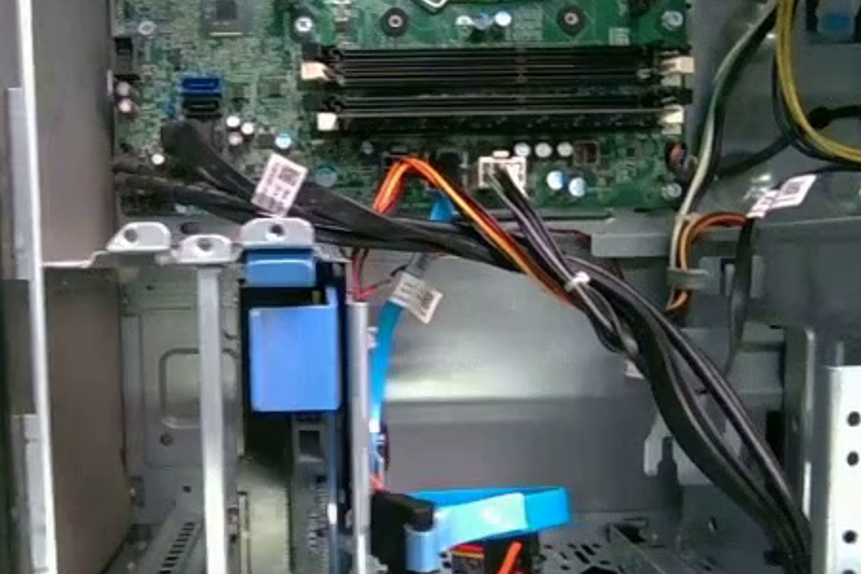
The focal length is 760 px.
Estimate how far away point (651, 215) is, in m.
0.334
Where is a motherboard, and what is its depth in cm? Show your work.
Location: (475, 12)
Endpoints: (113, 30), (687, 30)
Size in pixels = 687 - 113 = 574 px
True size ~ 24.4 cm
Distance = focal length * true size / size in pixels = 760 * 24.4 / 574 = 32.3 cm
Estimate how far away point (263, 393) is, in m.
0.189
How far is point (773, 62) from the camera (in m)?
0.303
